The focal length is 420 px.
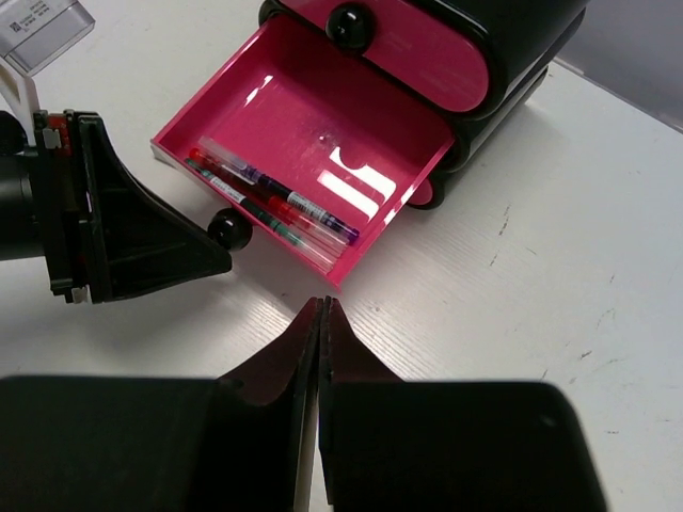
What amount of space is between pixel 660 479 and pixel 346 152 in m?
0.341

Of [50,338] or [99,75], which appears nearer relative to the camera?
[50,338]

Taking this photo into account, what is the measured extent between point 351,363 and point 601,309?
352mm

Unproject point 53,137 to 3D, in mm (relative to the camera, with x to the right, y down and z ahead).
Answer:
(-137, -60, 197)

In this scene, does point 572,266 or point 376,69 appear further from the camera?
point 572,266

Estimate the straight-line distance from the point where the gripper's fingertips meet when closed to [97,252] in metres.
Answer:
0.146

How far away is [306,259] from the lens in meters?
0.288

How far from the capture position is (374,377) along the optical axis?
0.265ft

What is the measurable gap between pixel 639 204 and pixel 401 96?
0.278m

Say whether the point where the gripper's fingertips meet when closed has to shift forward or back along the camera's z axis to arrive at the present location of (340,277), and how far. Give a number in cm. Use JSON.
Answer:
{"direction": "forward", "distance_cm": 12.4}

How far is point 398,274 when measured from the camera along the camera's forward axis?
35.9cm

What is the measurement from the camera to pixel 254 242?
0.360 metres

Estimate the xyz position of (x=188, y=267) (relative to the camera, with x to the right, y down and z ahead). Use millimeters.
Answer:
(-99, 3, 270)

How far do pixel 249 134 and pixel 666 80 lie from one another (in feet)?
1.473

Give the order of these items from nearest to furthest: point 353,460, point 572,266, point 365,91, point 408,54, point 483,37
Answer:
point 353,460 → point 483,37 → point 408,54 → point 365,91 → point 572,266

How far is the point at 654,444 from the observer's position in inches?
12.58

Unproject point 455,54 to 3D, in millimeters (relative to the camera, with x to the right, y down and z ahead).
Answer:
(65, -118, 236)

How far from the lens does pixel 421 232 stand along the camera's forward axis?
376mm

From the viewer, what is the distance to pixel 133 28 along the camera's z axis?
0.443 meters

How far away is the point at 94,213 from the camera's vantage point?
0.216m

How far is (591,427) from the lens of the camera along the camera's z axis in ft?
1.053

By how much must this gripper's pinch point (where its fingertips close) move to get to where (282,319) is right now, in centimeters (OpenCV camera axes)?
(-4.2, 2.9, 18.7)

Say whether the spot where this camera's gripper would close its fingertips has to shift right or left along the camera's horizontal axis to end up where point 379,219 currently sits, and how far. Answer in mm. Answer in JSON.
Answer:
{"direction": "right", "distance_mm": 33}

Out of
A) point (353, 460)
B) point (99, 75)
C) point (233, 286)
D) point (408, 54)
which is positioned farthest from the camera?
point (99, 75)

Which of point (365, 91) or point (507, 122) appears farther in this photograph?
point (507, 122)

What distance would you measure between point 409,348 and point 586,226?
21.2 centimetres

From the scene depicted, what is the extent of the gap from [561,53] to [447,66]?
0.328 m
